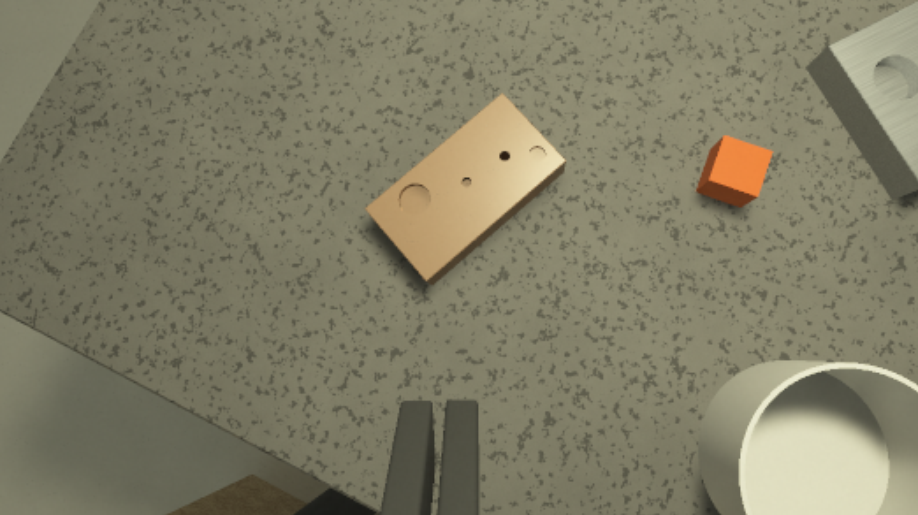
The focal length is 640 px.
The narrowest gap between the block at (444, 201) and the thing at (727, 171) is 3.2 inches.
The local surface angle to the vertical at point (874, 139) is 0 deg.
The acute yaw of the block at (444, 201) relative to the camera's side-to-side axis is 40 deg.
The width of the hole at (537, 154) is 0.4 inches.
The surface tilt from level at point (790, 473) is 0 deg.
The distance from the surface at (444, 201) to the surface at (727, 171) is 6.3 inches.
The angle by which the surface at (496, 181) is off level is 0 deg.
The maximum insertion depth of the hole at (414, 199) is 0.2 inches.
